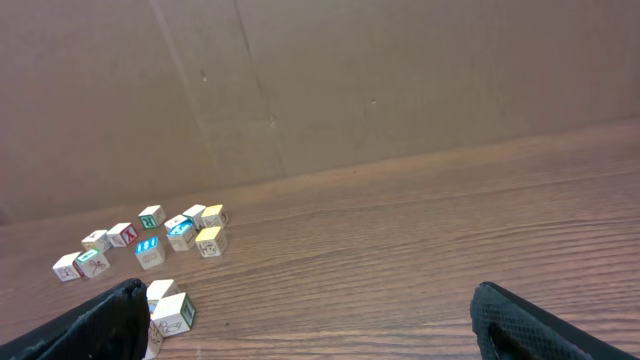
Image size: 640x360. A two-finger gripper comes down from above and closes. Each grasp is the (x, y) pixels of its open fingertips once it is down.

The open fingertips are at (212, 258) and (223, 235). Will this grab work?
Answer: Yes

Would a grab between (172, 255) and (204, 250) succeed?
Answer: No

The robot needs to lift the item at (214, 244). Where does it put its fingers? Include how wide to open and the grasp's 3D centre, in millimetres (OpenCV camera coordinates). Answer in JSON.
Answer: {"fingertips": [[189, 257], [239, 240]], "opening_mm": 74, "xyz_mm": [-148, 102, 467]}

